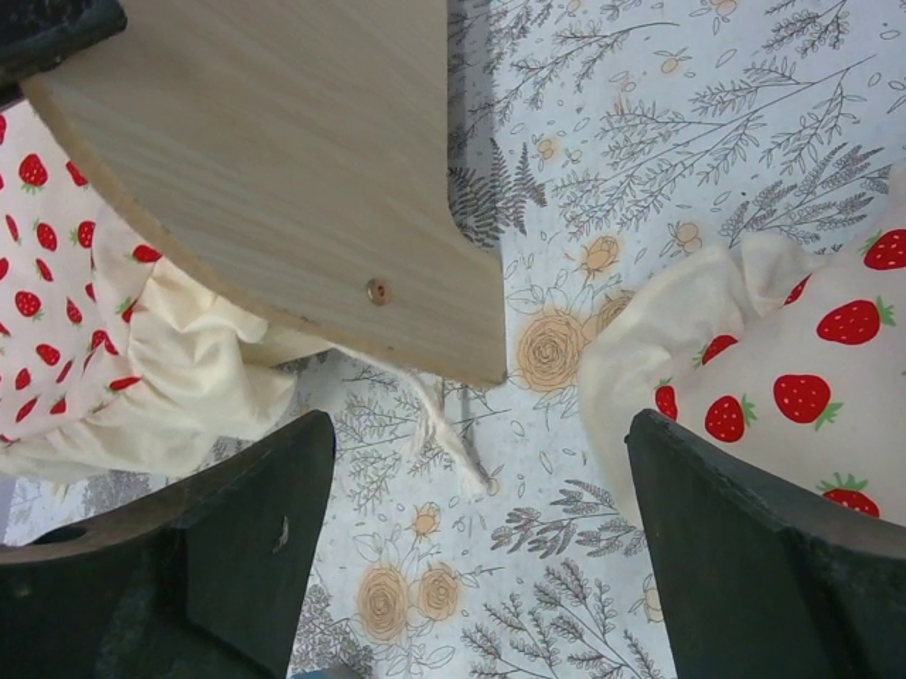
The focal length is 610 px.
end effector tip to the floral cloth at (643,109) distance - 23.9 cm
